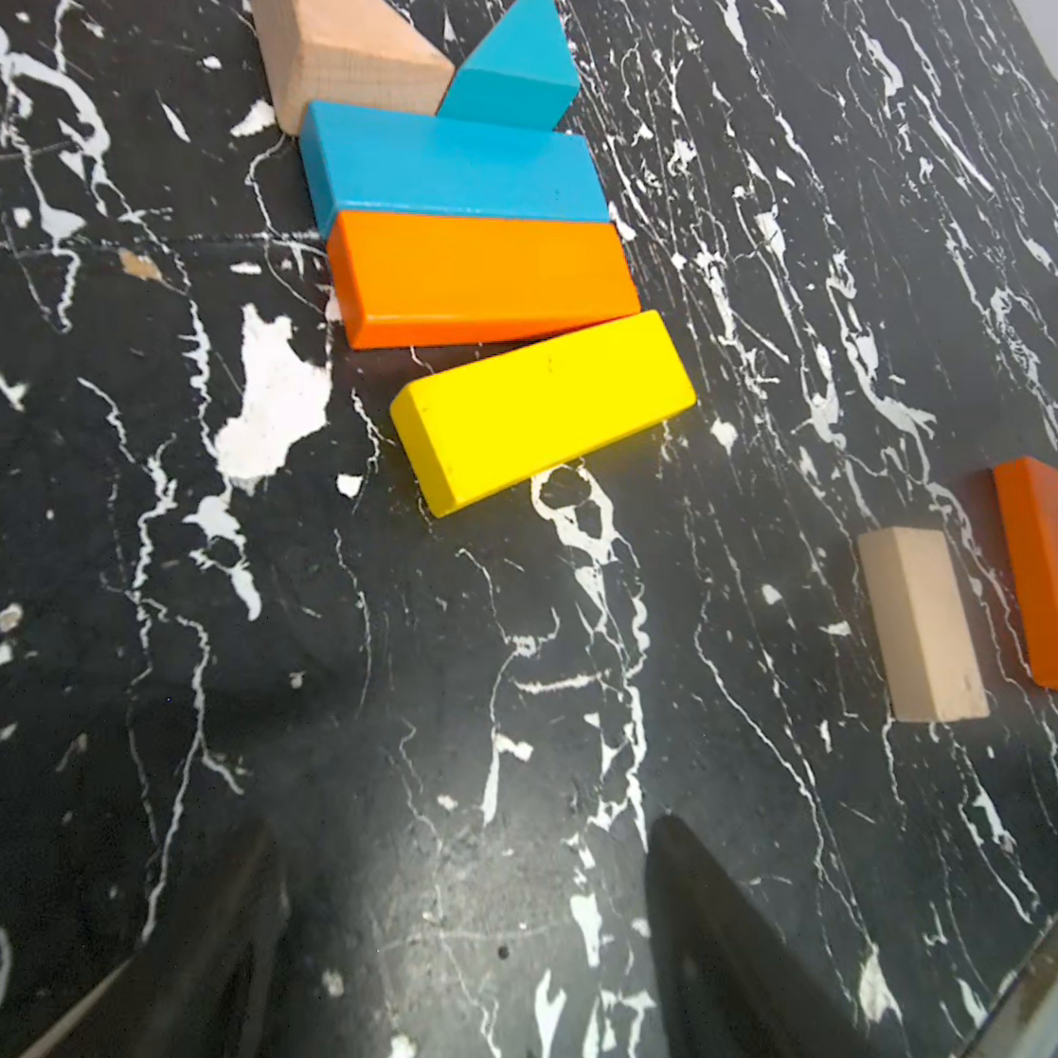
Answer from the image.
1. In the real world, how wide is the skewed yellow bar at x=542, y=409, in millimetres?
30mm
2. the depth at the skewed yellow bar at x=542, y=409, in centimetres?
16.5cm
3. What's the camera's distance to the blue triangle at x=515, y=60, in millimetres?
173mm
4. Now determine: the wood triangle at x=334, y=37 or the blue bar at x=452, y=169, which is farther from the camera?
the blue bar
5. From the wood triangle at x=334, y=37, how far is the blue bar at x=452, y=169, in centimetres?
4.0cm
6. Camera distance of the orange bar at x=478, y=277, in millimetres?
168mm
